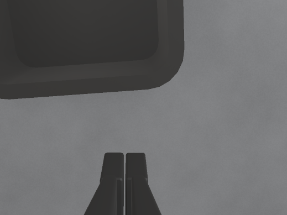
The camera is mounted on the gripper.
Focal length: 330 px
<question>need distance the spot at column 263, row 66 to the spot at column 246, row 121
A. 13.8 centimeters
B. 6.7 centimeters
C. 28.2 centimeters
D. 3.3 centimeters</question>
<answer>D</answer>
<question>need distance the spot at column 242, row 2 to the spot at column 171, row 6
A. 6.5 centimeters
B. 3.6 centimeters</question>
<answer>A</answer>
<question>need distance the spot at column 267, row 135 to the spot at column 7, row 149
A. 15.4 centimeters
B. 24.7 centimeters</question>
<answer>A</answer>
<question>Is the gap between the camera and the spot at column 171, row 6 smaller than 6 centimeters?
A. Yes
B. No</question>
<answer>B</answer>
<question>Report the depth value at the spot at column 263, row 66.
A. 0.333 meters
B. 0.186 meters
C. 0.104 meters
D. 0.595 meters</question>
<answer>B</answer>
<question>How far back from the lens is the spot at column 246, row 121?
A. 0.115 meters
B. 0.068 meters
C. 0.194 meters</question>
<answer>C</answer>
